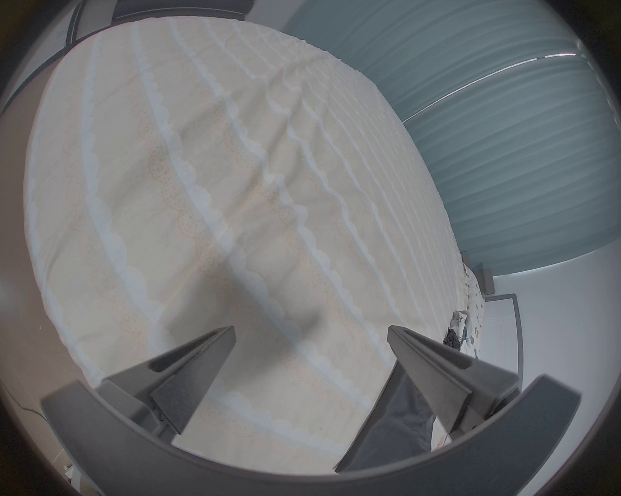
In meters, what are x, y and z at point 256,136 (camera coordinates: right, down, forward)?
(-0.059, -0.124, 0.161)

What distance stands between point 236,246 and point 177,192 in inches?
2.58

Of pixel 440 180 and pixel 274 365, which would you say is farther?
pixel 440 180

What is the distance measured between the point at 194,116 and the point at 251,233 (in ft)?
0.45

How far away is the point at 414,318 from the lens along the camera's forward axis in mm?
303

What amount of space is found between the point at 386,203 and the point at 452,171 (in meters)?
1.34

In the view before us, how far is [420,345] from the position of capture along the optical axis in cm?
6.2

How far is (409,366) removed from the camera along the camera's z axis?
0.217ft

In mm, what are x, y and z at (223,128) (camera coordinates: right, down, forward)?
(-89, -123, 137)

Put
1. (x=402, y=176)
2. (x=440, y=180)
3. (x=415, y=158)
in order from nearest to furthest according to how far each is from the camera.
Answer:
(x=402, y=176) → (x=415, y=158) → (x=440, y=180)

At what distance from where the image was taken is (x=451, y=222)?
1253mm

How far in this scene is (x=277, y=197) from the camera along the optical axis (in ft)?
0.53

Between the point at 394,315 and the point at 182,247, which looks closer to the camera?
the point at 182,247

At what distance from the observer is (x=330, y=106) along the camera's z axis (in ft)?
0.93

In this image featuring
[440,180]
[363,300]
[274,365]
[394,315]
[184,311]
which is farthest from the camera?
[440,180]

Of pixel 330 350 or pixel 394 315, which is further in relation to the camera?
pixel 394 315

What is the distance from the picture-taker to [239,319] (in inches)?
4.66

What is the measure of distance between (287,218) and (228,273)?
3.05 inches

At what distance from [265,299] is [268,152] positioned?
0.15 metres

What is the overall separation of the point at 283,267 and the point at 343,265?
83 mm

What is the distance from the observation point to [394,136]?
1.794 ft

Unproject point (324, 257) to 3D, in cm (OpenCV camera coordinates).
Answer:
(1.6, 1.0, 18.5)

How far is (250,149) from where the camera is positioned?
6.05 inches
